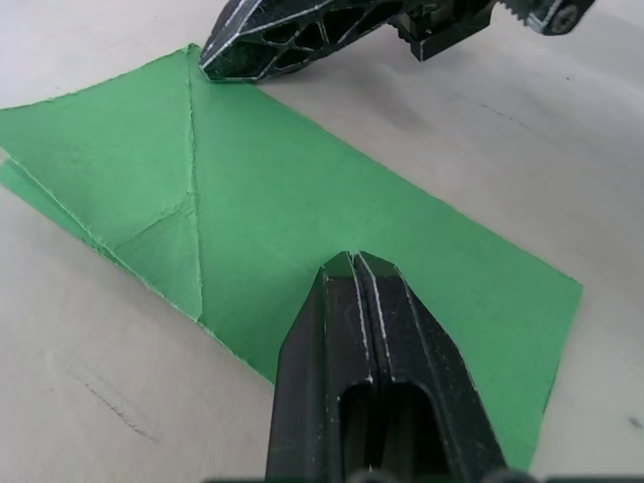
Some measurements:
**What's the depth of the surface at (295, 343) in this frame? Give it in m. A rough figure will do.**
Roughly 0.06 meters

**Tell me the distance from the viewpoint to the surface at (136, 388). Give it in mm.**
Roughly 89 millimeters

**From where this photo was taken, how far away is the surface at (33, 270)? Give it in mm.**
Roughly 97 millimeters

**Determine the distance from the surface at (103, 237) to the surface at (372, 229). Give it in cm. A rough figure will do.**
Roughly 7 centimeters

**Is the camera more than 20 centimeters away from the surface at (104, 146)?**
No

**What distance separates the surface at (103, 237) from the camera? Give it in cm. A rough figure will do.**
Roughly 10 centimeters

